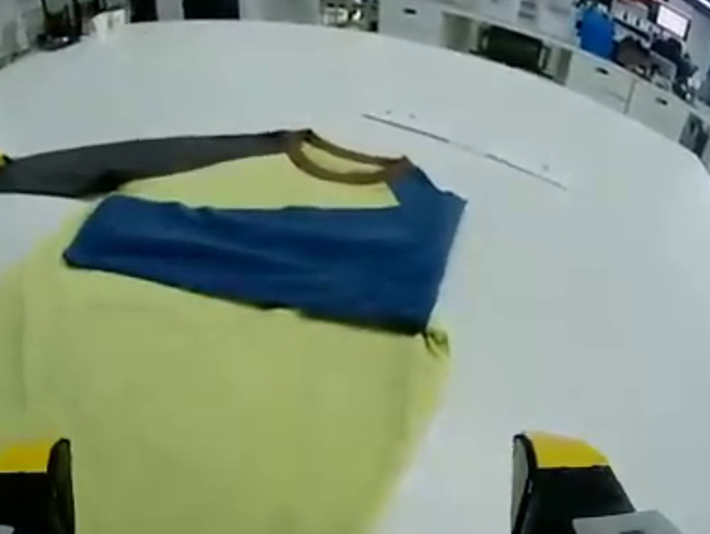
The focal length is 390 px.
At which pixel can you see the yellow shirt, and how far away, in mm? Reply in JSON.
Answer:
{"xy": [209, 402], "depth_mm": 211}

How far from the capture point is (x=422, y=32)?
2.046 m

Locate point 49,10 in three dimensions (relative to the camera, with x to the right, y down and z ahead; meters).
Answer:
(-4.207, -3.840, 3.472)

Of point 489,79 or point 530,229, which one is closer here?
point 530,229

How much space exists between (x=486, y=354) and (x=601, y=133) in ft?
2.076

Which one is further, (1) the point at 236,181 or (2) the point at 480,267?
(1) the point at 236,181

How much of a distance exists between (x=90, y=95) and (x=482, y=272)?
746mm

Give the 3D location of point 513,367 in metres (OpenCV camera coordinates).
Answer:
(0.112, 0.068, 0.253)

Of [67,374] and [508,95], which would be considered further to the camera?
[508,95]

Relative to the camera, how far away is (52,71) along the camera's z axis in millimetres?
776

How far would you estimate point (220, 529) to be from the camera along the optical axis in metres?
0.159

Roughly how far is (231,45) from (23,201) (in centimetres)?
67.8

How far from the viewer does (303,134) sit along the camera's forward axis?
17.47 inches

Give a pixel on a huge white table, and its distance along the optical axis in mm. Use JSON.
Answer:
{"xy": [597, 272], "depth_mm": 335}

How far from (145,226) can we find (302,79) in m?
0.450

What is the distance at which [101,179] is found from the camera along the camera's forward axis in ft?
1.200

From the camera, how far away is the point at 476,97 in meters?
0.645

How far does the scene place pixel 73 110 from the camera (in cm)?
53.1

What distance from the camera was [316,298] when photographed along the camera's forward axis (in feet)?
0.890
